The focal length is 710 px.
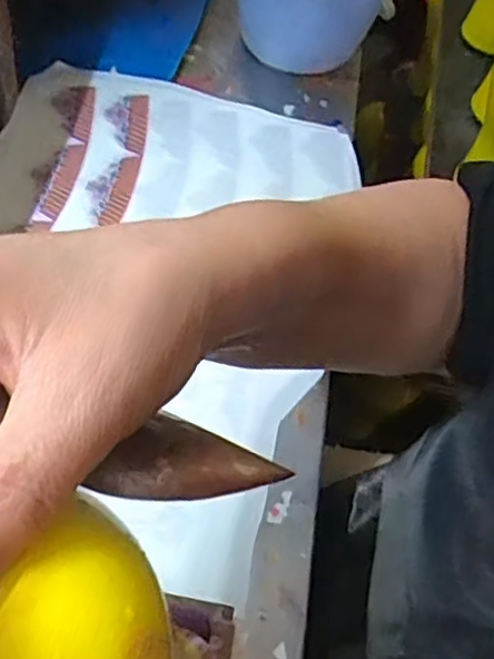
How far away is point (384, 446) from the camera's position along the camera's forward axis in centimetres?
58.8

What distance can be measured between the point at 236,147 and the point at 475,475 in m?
0.394

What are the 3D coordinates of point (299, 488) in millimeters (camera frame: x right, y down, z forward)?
(32, 97, 431)

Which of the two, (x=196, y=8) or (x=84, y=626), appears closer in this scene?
(x=84, y=626)

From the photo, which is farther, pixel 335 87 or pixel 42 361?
pixel 335 87

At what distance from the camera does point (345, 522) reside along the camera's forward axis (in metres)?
0.435

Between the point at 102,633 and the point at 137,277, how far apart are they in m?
0.086

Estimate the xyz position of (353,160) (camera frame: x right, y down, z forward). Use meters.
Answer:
(0.088, -0.140, 0.604)

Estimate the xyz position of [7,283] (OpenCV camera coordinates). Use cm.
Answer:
(-6.0, -1.1, 17.2)

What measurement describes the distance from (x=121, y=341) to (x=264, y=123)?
48.2 centimetres

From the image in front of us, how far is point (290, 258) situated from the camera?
8.95 inches

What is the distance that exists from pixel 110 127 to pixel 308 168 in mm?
167

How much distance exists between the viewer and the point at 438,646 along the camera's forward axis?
0.859ft

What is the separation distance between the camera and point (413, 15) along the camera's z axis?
116.2cm

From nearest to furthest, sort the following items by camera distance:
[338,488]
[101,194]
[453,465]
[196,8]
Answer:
[453,465], [338,488], [101,194], [196,8]

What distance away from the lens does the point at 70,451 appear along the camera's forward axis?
0.163 metres

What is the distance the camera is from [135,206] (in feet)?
1.784

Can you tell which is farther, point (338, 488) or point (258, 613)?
point (338, 488)

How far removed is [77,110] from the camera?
58.2cm

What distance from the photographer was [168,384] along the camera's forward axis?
0.182 m

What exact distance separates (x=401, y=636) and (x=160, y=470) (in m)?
0.155

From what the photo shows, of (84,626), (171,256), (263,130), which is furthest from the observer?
(263,130)
